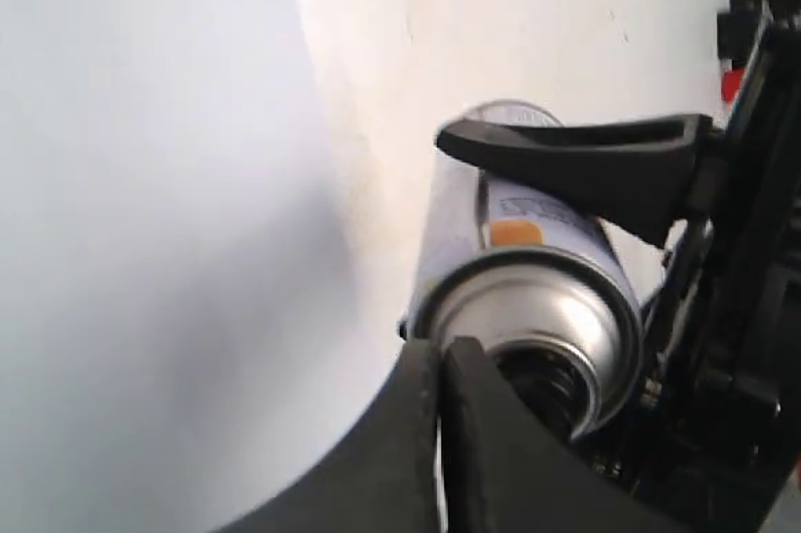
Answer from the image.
Please report the distance between the fingertips and the spray can at column 519, row 273. Approx. 5.6 cm
